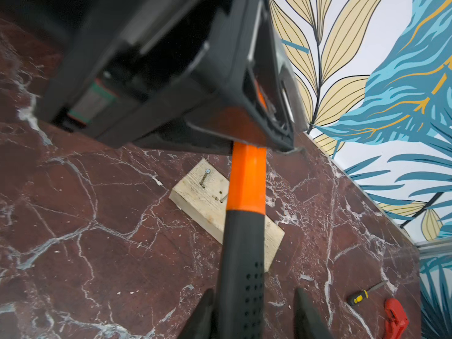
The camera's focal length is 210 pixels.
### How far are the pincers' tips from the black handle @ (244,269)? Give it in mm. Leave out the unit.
22

